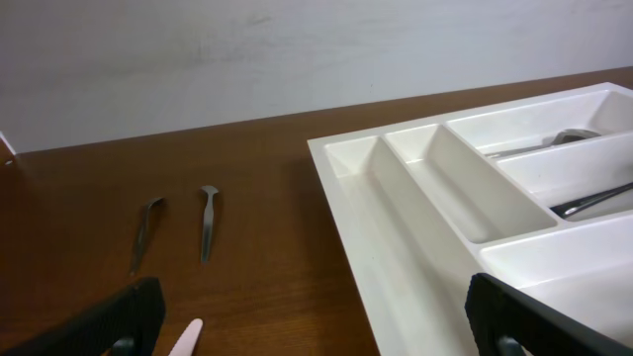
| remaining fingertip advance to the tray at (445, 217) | 158 millimetres |
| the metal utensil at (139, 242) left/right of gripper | left |
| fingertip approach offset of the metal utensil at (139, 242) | 219 millimetres |
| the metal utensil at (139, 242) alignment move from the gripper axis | left: 200 millimetres / down: 150 millimetres |
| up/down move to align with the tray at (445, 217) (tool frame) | down: 76 millimetres |
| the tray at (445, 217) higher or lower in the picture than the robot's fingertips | higher |
